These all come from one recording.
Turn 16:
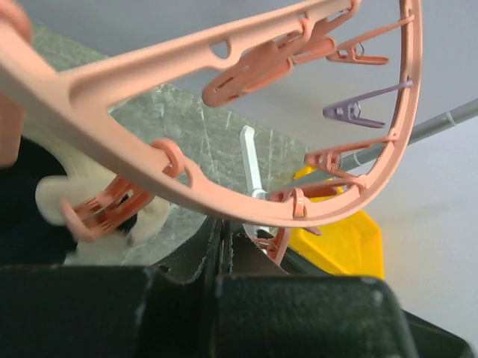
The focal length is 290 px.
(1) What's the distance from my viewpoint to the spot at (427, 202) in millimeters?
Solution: 833 mm
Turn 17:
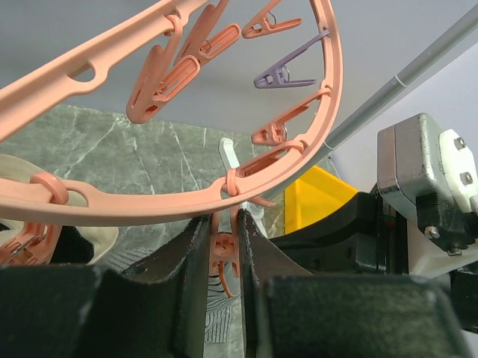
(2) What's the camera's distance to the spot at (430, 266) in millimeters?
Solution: 144 mm
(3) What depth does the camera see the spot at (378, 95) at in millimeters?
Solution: 394 mm
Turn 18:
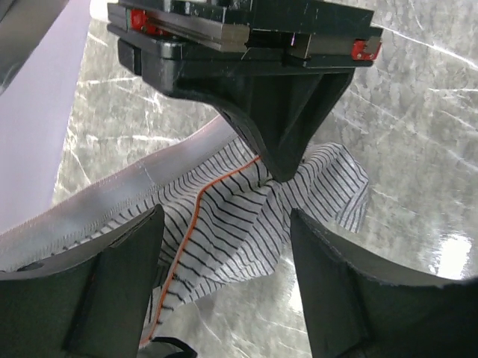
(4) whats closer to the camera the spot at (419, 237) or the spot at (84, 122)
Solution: The spot at (419, 237)
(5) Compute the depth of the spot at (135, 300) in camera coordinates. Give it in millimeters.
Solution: 110 mm
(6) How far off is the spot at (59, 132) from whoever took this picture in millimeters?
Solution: 537 mm
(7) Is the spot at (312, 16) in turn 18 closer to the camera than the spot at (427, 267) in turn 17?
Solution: Yes
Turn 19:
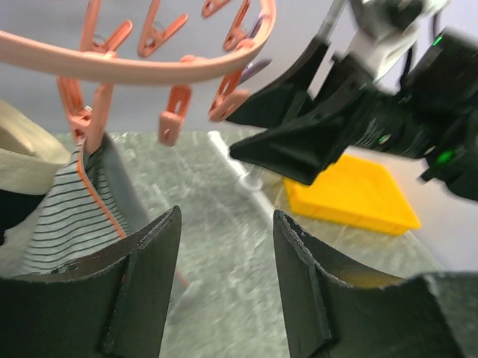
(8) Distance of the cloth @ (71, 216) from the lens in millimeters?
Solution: 237 mm
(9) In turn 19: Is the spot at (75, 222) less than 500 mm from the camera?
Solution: Yes
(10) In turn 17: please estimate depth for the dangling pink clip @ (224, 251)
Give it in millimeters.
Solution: 156 mm
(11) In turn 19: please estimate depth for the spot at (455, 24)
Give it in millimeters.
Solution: 728 mm
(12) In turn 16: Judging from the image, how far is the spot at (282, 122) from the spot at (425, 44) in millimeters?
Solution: 350 mm
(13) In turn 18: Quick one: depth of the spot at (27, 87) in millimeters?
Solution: 474 mm
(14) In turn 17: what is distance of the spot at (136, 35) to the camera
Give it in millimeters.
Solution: 126 mm
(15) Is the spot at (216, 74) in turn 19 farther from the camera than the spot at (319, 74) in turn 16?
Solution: No
